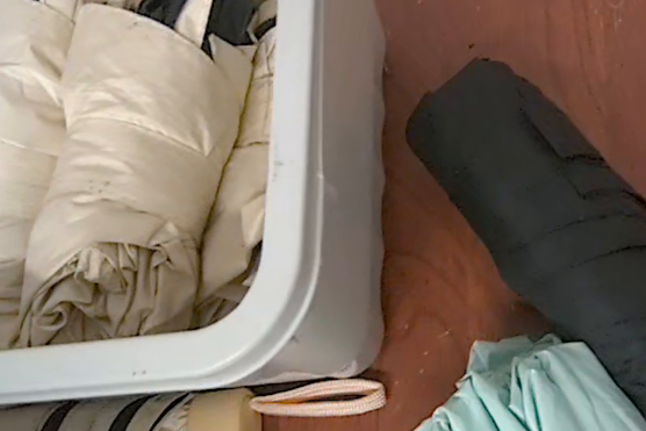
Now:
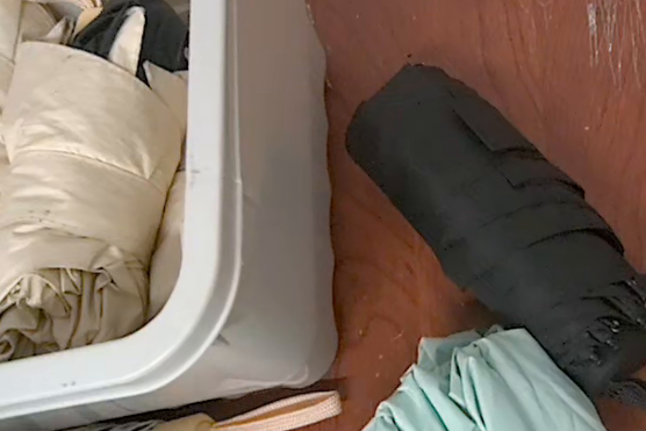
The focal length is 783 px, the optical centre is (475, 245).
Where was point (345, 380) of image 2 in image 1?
[388, 374]
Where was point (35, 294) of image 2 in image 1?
[93, 268]
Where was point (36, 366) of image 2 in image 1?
[105, 350]
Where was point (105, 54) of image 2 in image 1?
[171, 23]
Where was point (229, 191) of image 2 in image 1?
[312, 186]
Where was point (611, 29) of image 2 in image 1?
out of view
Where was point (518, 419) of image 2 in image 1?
out of view
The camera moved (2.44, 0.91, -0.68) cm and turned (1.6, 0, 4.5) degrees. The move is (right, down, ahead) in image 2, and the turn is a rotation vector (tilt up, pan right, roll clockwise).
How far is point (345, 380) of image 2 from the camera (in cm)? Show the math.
In image 1: (388, 374)
Lens distortion: small, but non-square pixels can throw off triangulation
Depth: about 34.9 cm
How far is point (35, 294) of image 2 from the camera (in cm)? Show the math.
In image 1: (93, 268)
Lens distortion: small
With the camera's turn undone = (93, 268) rotated by (-1.6, 0, -4.5) degrees = (96, 320)
Shift in x = 96 - 35 = 61 px
Pixels from centre = 96 - 475 = -379 px
Depth = (focal length * move right - pixels from centre * move ahead) / shift = (783 * 2.44 - (-379) * (-0.68)) / 61 = (1910.52 - 257.72) / 61 = 1652.8 / 61 = 27.1 cm
